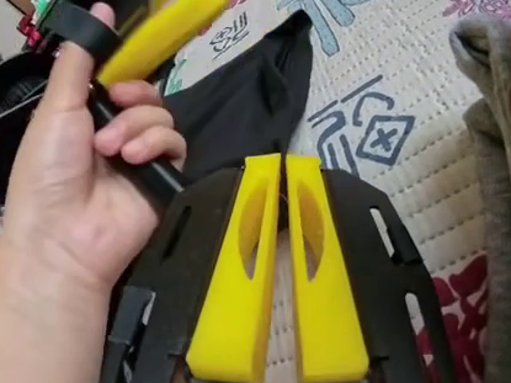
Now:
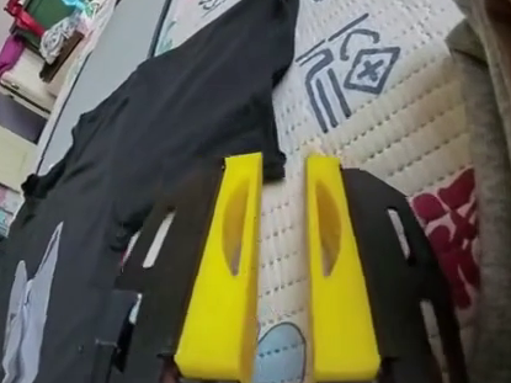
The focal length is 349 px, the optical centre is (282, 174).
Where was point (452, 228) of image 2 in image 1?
[461, 316]
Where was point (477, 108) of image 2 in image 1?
[493, 196]
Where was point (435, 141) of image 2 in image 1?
[448, 220]
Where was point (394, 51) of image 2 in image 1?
[409, 120]
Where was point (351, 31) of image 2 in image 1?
[364, 94]
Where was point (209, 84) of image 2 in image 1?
[220, 136]
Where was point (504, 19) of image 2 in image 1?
out of view
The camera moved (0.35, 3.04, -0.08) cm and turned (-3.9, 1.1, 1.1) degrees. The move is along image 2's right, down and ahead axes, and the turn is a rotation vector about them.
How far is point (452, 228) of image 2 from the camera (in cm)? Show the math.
In image 1: (461, 316)
Lens distortion: too large to triangulate
Depth by eye ~ 15.4 cm
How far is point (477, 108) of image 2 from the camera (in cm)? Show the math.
In image 1: (493, 196)
Lens distortion: too large to triangulate
Depth by eye ~ 15.7 cm
